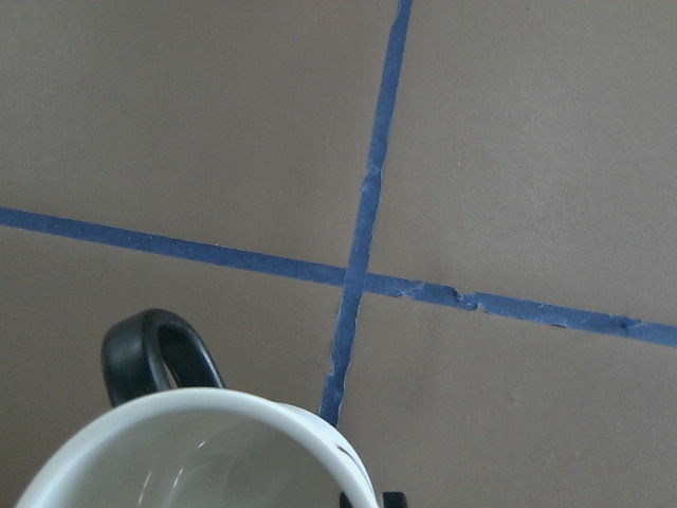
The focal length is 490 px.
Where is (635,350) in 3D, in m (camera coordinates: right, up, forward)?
(0.135, -0.043, 0.223)

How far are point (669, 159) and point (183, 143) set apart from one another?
0.257 m

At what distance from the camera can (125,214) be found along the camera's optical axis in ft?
0.846

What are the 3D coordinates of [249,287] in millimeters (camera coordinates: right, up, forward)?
(-44, -15, 242)

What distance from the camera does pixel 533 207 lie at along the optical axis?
24.8 centimetres

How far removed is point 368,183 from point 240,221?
69 mm

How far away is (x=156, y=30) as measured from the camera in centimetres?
29.7

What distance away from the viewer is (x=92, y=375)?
232mm

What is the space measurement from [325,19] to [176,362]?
0.713 ft

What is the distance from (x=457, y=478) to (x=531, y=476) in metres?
0.031

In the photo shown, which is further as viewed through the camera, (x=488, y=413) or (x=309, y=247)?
(x=309, y=247)

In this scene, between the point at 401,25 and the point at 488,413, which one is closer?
the point at 488,413

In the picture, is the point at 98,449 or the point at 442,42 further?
the point at 442,42

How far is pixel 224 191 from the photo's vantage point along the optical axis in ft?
0.852

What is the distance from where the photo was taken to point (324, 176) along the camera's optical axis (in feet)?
0.852

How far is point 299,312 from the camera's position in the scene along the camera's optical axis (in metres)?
0.237

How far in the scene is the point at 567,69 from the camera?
274mm

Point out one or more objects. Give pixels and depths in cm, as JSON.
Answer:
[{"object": "handle", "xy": [160, 355], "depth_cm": 13.9}]
